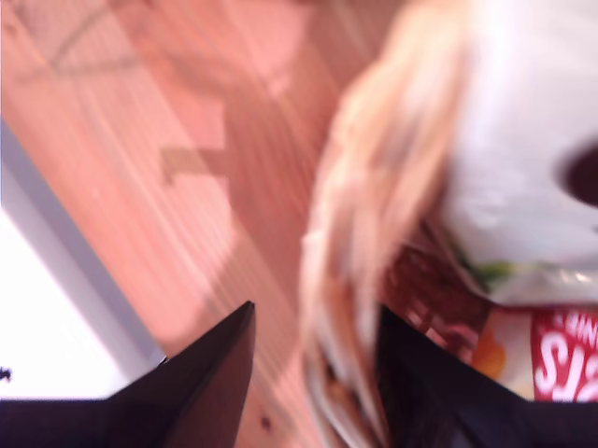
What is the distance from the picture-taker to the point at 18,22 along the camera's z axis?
203mm

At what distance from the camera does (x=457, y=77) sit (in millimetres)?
169

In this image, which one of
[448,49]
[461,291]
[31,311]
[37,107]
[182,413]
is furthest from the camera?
[31,311]

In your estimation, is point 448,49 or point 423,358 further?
point 448,49

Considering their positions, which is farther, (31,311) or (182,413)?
(31,311)

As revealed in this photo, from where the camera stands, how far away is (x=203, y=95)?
0.197 meters

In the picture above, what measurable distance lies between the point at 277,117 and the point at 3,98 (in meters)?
0.145

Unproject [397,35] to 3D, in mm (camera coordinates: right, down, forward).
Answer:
(38, -78, 174)

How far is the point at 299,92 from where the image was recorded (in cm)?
18.9

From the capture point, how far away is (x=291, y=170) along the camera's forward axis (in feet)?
0.660

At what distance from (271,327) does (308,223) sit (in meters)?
0.065

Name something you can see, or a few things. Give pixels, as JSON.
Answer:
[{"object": "white bag", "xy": [523, 141]}]

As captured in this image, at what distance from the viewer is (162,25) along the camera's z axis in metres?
0.191

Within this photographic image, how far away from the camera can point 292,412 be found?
0.247 metres

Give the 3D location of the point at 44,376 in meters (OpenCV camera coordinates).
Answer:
(-0.168, 0.097, 0.274)

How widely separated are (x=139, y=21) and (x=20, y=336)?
0.678ft

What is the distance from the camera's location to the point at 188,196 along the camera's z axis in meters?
0.215

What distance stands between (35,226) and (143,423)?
8.64 inches
